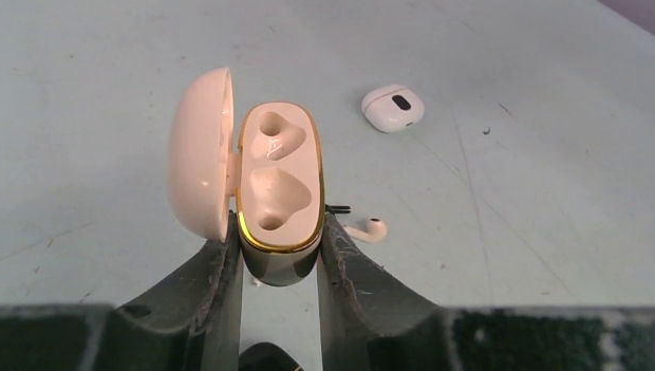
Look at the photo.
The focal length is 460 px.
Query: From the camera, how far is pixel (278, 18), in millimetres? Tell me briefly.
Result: Relative to the camera, pixel (278, 18) sits at a depth of 489 millimetres.
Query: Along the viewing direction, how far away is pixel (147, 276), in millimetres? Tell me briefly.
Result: In this image, the depth of pixel (147, 276) is roughly 285 millimetres.
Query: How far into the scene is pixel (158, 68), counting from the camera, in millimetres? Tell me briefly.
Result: From the viewpoint of this photo, pixel (158, 68) is 404 millimetres away.
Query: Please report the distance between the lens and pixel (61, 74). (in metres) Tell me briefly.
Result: From where the picture was taken, pixel (61, 74) is about 0.377 metres away.
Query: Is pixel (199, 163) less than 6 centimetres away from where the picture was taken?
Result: No.
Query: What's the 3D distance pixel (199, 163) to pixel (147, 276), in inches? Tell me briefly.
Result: The real-world distance between pixel (199, 163) and pixel (147, 276) is approximately 8.3 inches.
